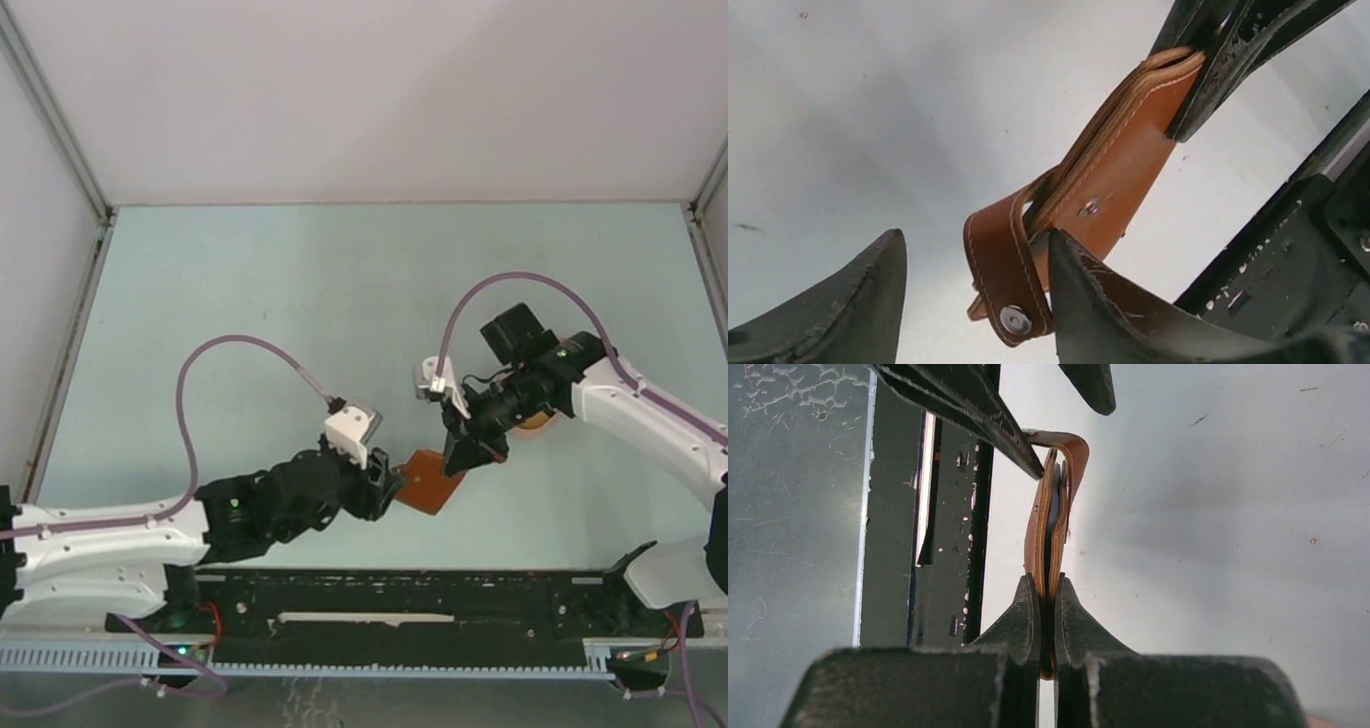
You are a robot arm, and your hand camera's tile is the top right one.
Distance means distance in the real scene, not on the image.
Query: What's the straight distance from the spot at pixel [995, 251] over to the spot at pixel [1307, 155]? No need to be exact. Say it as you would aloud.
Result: twenty-nine centimetres
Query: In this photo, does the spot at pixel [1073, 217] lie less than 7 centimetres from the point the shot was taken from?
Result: no
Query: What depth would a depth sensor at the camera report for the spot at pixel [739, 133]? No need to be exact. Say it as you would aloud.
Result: twenty-three centimetres
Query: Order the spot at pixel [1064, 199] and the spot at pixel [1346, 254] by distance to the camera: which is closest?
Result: the spot at pixel [1064, 199]
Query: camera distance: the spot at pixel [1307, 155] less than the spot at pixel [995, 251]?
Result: no
